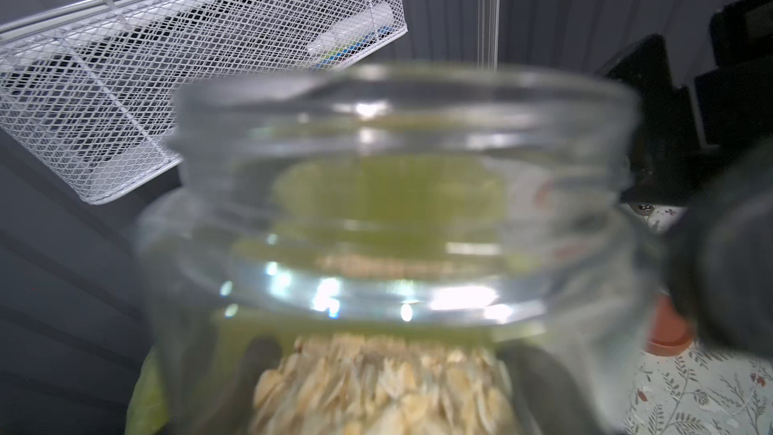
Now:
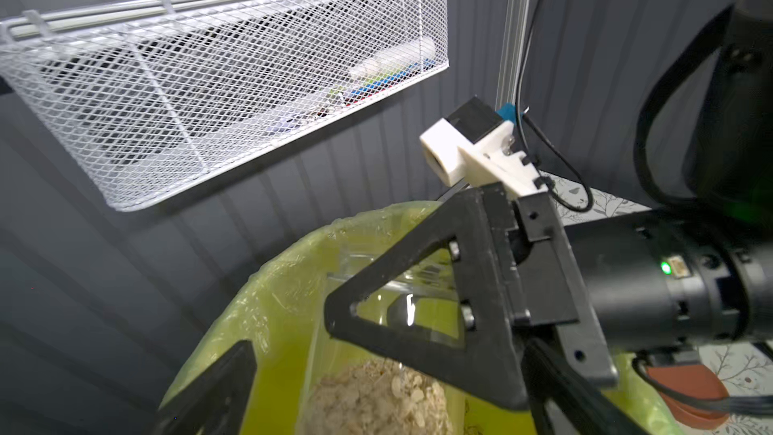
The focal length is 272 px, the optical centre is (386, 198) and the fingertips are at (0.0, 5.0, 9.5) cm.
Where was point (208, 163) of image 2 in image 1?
[168, 152]
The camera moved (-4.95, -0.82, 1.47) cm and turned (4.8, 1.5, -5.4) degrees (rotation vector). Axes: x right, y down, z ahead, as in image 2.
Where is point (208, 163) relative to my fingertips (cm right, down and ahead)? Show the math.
Same point in image 1: (168, 152)
Lens distortion: small
With the camera's turn undone = (168, 152) rotated by (-4.8, -1.5, 5.4) degrees = (164, 154)
Disparity in x = 164 - 208 = -44 px
Pixels from centre = 164 - 386 = -222 px
Depth = (focal length * move right - pixels from centre * move ahead) / disparity = (272 * (-4.95) - (-222) * 1.47) / (-44) = (-1346.4 - (-326.34)) / (-44) = -1020.06 / (-44) = 23.2 cm
Right of the camera = (x - centre x) * depth / focal length = (208 - 386) * 23.2 / 272 = -15.2 cm
Down from the camera = (y - centre y) * depth / focal length = (163 - 198) * 23.2 / 272 = -3.0 cm
Offset = (right, down, depth) - fingertips = (-15.2, -3.0, 23.2) - (0.0, 5.0, 9.5) = (-15.2, -8.0, 13.7) cm
Between the fingers? no
